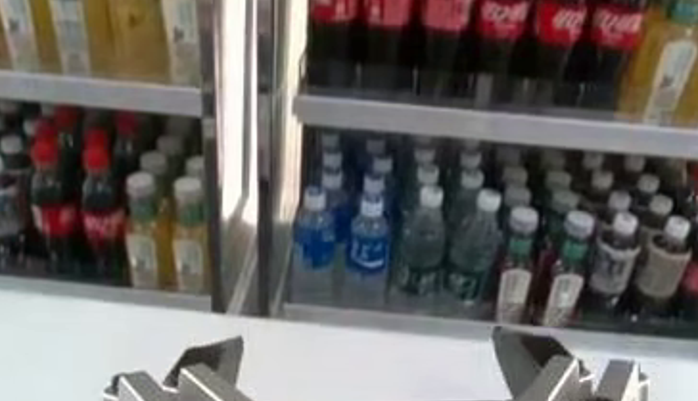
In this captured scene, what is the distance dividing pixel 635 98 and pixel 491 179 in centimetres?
26.4

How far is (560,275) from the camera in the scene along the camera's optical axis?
898 millimetres

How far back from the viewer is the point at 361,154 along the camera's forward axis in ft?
3.422

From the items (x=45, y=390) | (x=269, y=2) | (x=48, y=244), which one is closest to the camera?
(x=45, y=390)

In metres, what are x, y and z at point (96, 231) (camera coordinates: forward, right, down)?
(0.929, -0.368, 0.045)

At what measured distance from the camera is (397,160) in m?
1.026

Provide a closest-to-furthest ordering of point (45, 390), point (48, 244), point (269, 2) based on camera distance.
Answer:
point (45, 390), point (269, 2), point (48, 244)

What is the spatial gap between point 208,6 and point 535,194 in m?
0.571

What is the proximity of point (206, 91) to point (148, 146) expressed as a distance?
328 millimetres

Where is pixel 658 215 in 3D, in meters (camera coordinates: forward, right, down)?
(0.906, 0.446, 0.022)

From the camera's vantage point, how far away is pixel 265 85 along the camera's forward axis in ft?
2.418

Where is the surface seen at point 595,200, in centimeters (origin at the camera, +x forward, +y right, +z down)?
(95.8, 37.4, 0.0)

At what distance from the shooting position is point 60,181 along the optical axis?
0.917m

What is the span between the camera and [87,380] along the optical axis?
11.74 inches

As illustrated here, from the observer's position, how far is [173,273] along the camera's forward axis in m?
0.968

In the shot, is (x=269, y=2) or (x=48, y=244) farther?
(x=48, y=244)

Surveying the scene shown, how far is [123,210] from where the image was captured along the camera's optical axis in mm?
936

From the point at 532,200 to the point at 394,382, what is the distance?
72.5 centimetres

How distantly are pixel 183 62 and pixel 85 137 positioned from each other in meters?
0.242

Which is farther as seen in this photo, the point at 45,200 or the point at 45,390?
the point at 45,200

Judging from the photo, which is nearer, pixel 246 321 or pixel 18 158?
pixel 246 321

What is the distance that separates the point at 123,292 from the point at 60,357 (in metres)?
0.701

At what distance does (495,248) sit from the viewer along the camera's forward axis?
90.4 centimetres
